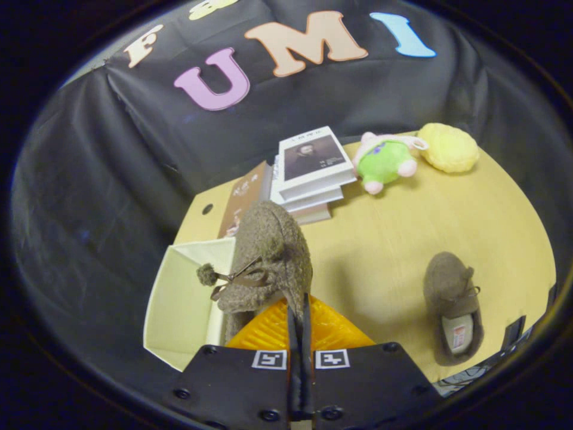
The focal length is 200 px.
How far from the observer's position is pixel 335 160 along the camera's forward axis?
0.402 m

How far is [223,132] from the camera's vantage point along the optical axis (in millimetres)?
773

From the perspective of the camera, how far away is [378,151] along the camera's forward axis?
1.245 feet

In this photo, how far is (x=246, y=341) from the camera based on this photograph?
0.267 ft

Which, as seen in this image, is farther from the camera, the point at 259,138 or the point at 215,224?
the point at 259,138

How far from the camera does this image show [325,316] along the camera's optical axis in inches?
4.15

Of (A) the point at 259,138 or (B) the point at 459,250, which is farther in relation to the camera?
(A) the point at 259,138

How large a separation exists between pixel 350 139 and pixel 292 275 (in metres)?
0.737

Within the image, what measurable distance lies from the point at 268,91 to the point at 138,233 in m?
0.893

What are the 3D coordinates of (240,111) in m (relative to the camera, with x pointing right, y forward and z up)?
(-0.199, 0.692, 0.489)

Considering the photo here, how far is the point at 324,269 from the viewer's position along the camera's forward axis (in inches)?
14.30

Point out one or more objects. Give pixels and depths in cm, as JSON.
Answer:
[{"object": "yellow plush ball", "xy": [448, 146], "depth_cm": 32.1}, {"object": "open cream storage box", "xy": [177, 298], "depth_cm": 33.5}, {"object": "wooden table", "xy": [393, 239], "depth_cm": 33.8}, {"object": "fuzzy brown-grey shoe", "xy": [268, 263], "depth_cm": 13.9}, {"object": "brown book", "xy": [243, 199], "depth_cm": 52.9}]

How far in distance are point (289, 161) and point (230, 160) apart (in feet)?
1.714

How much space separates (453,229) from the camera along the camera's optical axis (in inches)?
11.14

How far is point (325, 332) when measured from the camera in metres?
0.088

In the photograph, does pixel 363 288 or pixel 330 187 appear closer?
pixel 363 288

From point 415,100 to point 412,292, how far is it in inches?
29.25

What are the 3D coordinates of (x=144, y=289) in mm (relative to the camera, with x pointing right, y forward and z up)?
(-678, 670, -386)
